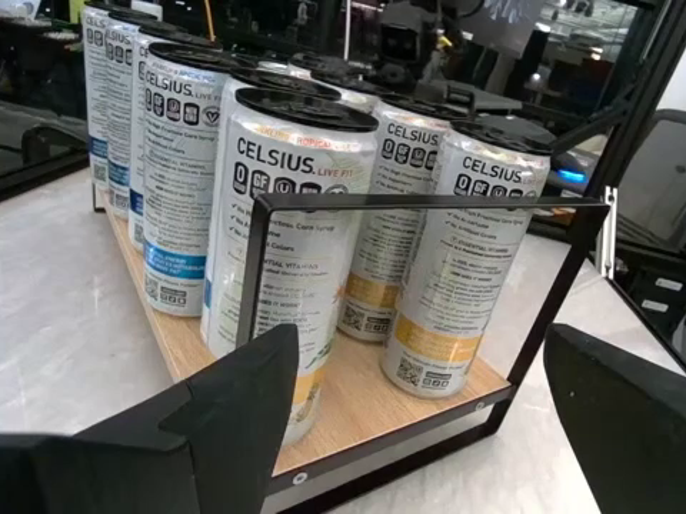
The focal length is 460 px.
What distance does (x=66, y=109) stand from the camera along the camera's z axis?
2991mm

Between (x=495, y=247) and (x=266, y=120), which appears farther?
(x=495, y=247)

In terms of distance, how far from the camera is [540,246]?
714 mm

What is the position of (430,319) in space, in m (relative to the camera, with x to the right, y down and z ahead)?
(0.048, 0.034, 0.250)

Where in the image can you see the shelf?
(200, 356)

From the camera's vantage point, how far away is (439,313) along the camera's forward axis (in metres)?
0.247

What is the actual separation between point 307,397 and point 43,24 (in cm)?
263.5

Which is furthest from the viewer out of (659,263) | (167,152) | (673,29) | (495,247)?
(659,263)

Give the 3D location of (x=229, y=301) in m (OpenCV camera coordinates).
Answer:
(-0.050, 0.020, 0.209)

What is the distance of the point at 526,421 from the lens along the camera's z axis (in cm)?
34.5

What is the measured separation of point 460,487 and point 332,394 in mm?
104

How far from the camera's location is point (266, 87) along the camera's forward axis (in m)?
0.200

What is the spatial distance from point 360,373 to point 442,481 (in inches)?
3.35

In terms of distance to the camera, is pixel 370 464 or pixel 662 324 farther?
pixel 662 324

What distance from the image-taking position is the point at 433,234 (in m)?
0.239

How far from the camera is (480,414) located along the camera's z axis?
33.2 cm

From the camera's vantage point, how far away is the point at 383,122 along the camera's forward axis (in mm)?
259

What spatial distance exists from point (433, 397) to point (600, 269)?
51.3 cm
